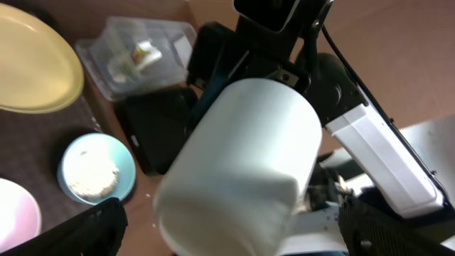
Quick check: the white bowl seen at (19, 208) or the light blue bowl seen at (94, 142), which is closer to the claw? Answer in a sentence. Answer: Relative to the fingertips, the closer of the white bowl seen at (19, 208) and the light blue bowl seen at (94, 142) is the white bowl.
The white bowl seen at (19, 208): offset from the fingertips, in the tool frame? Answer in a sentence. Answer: Measured from the fingertips in the gripper's frame, the white bowl seen at (19, 208) lies 259 mm to the left, 142 mm down and 139 mm forward.
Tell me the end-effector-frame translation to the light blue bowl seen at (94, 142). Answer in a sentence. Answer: In the end effector's own frame, reaching the light blue bowl seen at (94, 142) takes a move of 240 mm to the left, 130 mm down and 283 mm forward.
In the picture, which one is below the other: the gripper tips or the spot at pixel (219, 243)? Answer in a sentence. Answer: The spot at pixel (219, 243) appears below the gripper tips in the picture.
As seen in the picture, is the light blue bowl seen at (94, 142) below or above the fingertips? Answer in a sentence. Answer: The light blue bowl seen at (94, 142) appears above the fingertips in the picture.
